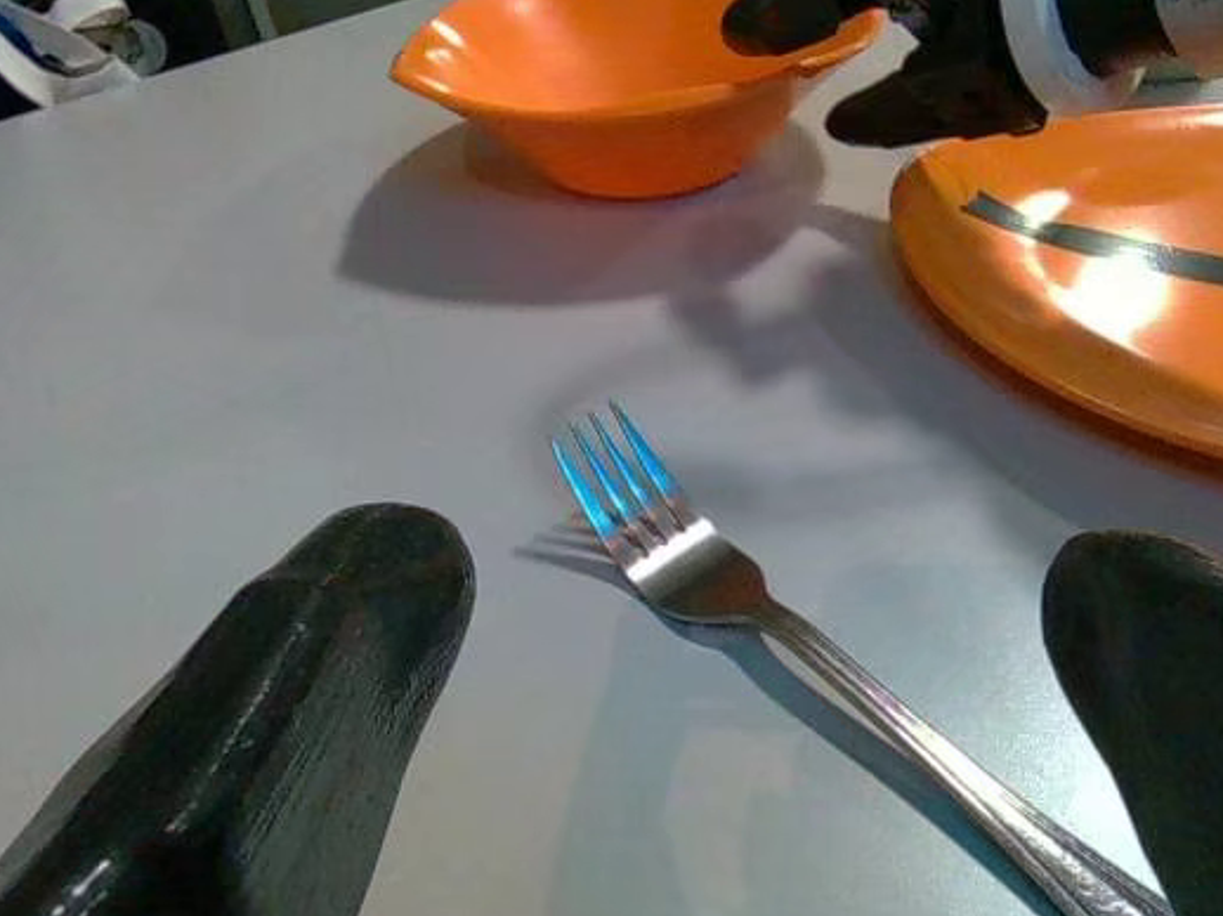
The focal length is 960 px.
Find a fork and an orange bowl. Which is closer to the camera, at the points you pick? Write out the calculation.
Fork: pixel (678, 563), depth ≈ 23.1 cm
Orange bowl: pixel (596, 67), depth ≈ 44.2 cm
Comparison: 23.1 < 44.2
Closer to the camera: fork
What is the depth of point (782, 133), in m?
0.415
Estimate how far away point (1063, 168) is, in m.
0.354
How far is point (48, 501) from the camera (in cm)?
27.4
